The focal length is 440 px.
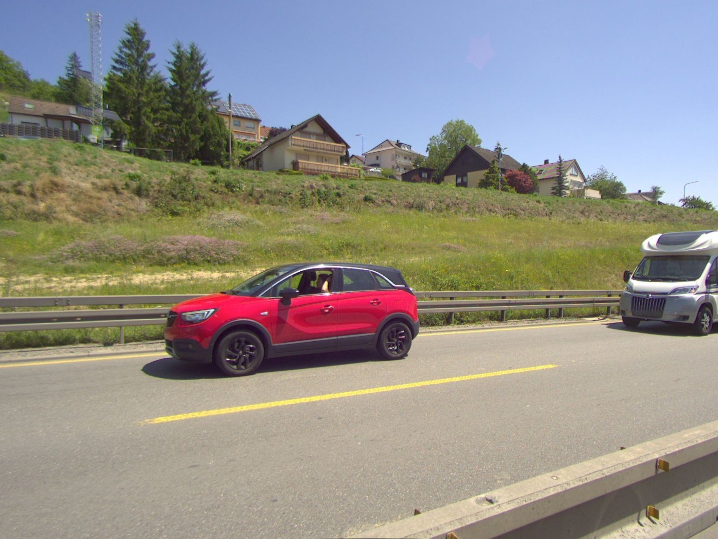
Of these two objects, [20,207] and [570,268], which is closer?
[570,268]

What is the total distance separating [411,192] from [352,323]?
38.4 m

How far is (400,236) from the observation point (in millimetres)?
29336

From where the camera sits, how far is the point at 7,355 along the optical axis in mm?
6984

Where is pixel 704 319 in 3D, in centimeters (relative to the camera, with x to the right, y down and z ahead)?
(920, 128, 1140)

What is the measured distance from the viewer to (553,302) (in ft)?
45.3

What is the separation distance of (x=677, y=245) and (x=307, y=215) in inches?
945

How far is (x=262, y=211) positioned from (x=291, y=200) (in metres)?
2.90

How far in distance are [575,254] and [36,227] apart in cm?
2692

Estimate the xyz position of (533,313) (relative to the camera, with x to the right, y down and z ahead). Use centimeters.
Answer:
(565, 136, 1409)

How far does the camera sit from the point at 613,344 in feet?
28.7

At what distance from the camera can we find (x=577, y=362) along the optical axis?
7.10 meters

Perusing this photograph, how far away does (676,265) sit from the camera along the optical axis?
13.4 m

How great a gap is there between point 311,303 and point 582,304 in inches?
501

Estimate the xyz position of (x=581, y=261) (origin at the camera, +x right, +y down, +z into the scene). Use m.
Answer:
(11.99, -0.42, 23.33)

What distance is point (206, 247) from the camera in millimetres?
19244

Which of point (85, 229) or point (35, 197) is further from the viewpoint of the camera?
point (35, 197)

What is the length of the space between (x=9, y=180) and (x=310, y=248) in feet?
56.6

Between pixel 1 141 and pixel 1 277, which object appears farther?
pixel 1 141

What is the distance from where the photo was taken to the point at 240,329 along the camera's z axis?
6434mm

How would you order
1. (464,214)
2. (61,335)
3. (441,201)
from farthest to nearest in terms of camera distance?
(441,201)
(464,214)
(61,335)

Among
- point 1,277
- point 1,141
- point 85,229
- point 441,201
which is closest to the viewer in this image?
point 1,277

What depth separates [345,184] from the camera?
42174 mm
